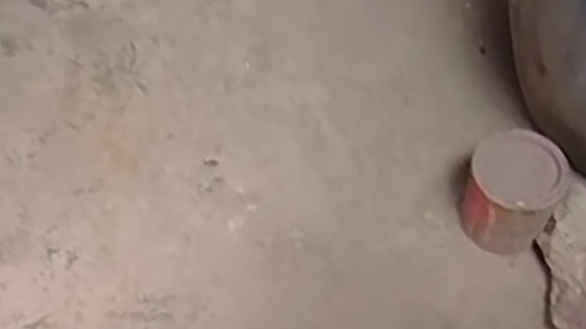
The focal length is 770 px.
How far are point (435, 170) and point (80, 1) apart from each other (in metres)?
0.561

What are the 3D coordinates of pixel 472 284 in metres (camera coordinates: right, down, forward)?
(0.203, 0.136, 0.871)

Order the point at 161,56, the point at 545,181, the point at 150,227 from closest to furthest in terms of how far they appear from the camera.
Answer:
the point at 545,181
the point at 150,227
the point at 161,56

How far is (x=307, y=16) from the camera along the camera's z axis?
108.9cm

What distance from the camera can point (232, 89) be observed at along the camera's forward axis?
1.033 metres

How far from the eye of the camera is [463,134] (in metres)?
0.986

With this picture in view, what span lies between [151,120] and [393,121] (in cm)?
31.6

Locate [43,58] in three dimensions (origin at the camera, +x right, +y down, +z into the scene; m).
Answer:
(-0.348, -0.148, 1.071)

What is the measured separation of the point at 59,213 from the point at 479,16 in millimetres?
617

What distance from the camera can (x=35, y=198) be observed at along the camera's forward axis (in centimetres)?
95.7

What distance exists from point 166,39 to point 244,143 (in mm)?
209

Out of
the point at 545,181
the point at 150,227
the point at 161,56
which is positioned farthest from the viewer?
the point at 161,56

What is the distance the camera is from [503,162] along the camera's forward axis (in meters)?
0.839

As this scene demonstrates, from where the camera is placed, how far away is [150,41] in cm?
108.8

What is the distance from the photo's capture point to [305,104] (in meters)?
1.017

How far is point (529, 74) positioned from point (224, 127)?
38.2 centimetres

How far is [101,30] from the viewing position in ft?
3.610

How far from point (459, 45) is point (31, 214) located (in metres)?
0.601

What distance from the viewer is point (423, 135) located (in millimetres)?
987

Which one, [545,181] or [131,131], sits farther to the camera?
[131,131]

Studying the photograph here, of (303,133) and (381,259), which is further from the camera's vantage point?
(303,133)

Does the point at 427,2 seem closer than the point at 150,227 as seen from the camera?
No

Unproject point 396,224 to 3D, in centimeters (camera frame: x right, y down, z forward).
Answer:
(12.3, 7.1, 91.5)
